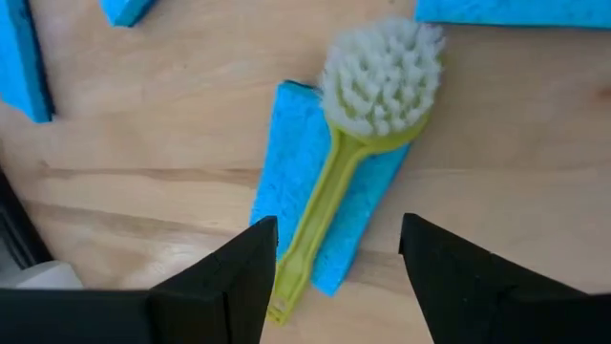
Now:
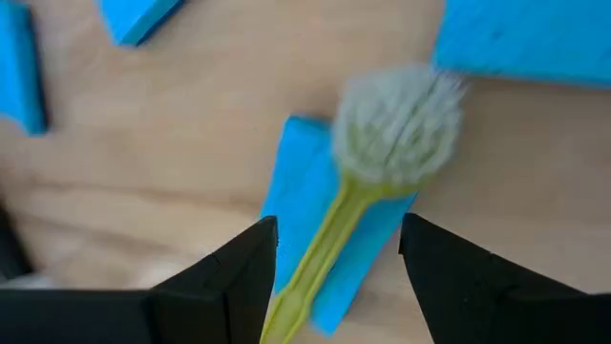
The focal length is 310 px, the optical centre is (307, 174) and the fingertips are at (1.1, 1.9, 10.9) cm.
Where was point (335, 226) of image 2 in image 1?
[329, 185]
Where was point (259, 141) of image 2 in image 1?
[254, 111]
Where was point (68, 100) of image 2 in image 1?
[70, 87]
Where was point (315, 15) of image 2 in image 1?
out of view
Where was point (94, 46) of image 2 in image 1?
[91, 29]
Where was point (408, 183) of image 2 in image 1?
[395, 134]
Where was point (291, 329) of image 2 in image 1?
[294, 291]
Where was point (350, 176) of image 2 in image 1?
[340, 132]
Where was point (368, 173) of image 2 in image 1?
[357, 128]
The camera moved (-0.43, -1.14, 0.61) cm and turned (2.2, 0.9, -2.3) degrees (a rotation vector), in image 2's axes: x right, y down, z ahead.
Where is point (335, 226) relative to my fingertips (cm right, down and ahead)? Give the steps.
Match in image 1: (329, 185)
Lens distortion: small
Without the rotation = (329, 185) rotated by (-2.2, -0.9, 2.3) degrees = (323, 198)
Disparity in y = 198 - 226 = -28 px
Pixels from centre = 198 - 174 = 24 px
Depth = (focal length * move down - pixels from centre * move ahead) / disparity = (310 * (-1.14) - 24 * 0.61) / (-28) = (-353.4 - 14.64) / (-28) = -368.04 / (-28) = 13.1 cm
Right of the camera = (x - centre x) * depth / focal length = (335 - 307) * 13.1 / 310 = 1.2 cm
Down from the camera = (y - centre y) * depth / focal length = (226 - 174) * 13.1 / 310 = 2.2 cm
Offset = (right, down, depth) - fingertips = (1.2, 2.2, 13.1) - (1.1, 1.9, 10.9) = (0.1, 0.3, 2.2) cm
Between the fingers? no
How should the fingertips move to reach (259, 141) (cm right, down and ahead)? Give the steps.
Match in image 1: (254, 111)
Lens distortion: small
Without the rotation = (254, 111) rotated by (-2.2, -0.9, 2.3) degrees = (252, 121)
Disparity in y = 121 - 141 = -20 px
Pixels from centre = 121 - 174 = -53 px
Depth = (focal length * move down - pixels from centre * move ahead) / disparity = (310 * (-1.14) - (-53) * 0.61) / (-20) = (-353.4 - (-32.33)) / (-20) = -321.07 / (-20) = 16.1 cm
Right of the camera = (x - centre x) * depth / focal length = (259 - 307) * 16.1 / 310 = -2.5 cm
Down from the camera = (y - centre y) * depth / focal length = (141 - 174) * 16.1 / 310 = -1.7 cm
Offset = (right, down, depth) - fingertips = (-2.5, -1.7, 16.1) - (1.1, 1.9, 10.9) = (-3.6, -3.6, 5.2) cm
Between the fingers? no
